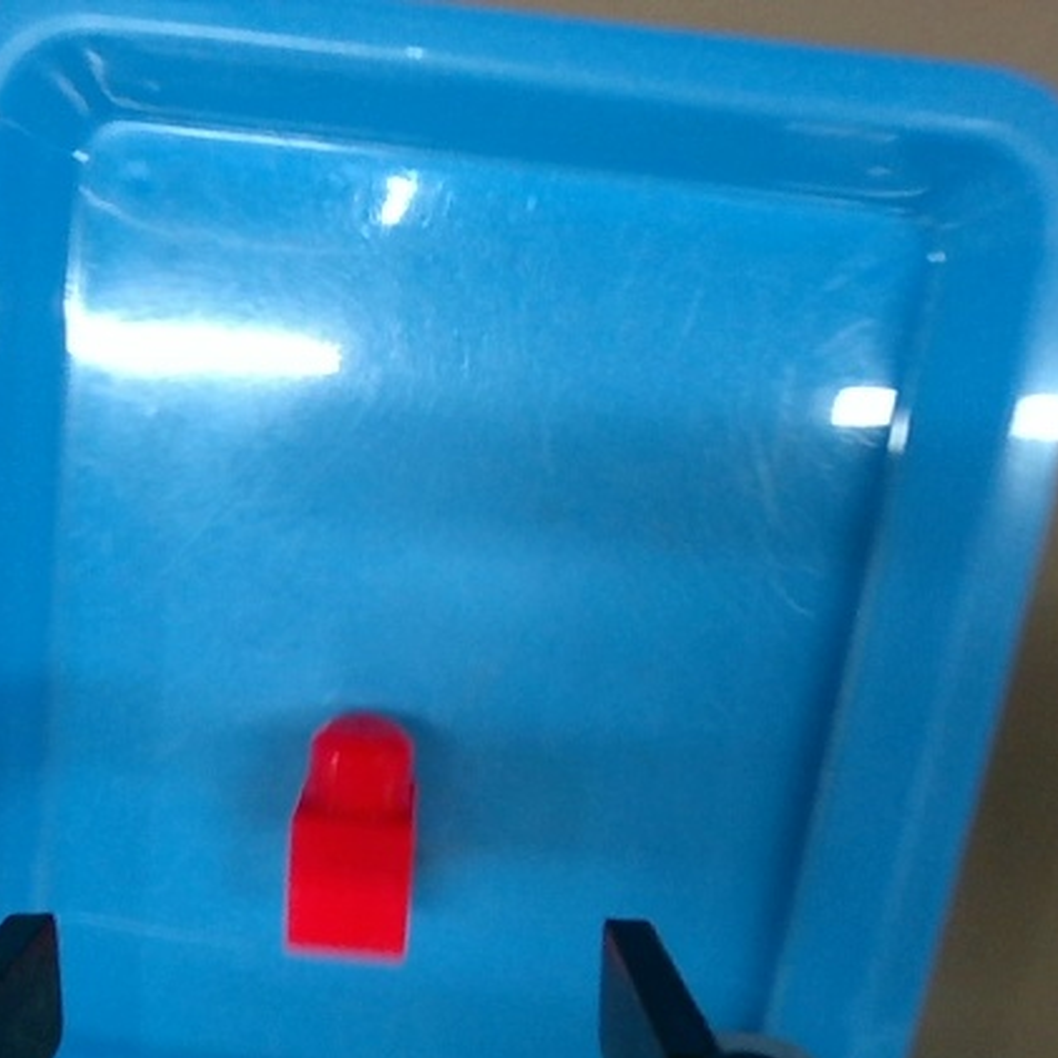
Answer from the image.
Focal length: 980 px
(1) teleop here, will the red block near (355, 835) fit between the pads at 3 inches open?
A. No B. Yes
Solution: B
